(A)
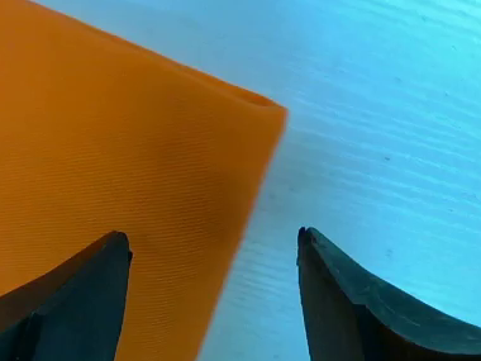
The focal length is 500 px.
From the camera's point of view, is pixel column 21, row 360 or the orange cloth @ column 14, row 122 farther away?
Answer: The orange cloth @ column 14, row 122.
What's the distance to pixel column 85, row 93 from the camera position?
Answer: 18.4 cm.
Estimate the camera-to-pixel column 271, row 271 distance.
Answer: 19.8 cm.
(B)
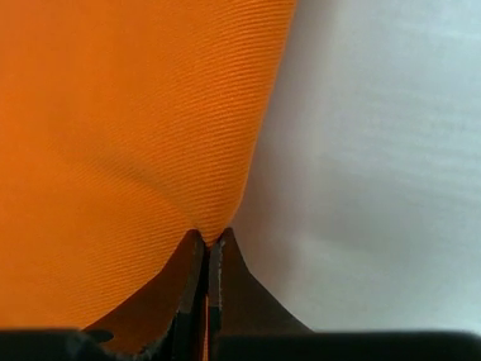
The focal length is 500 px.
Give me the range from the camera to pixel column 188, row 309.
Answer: 8.8 cm.
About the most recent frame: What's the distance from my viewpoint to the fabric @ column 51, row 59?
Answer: 19.9 cm.
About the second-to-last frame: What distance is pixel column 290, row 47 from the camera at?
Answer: 17.8 cm.
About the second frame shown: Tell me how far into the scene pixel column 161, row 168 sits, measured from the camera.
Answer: 17.0 cm.
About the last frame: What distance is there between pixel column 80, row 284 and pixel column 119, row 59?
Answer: 8.9 cm.
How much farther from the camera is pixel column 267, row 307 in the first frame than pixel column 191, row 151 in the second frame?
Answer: 4.2 cm.
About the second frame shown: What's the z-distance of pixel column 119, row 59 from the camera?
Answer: 18.3 cm.
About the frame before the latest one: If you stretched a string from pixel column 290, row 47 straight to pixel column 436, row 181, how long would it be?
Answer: 7.1 cm.
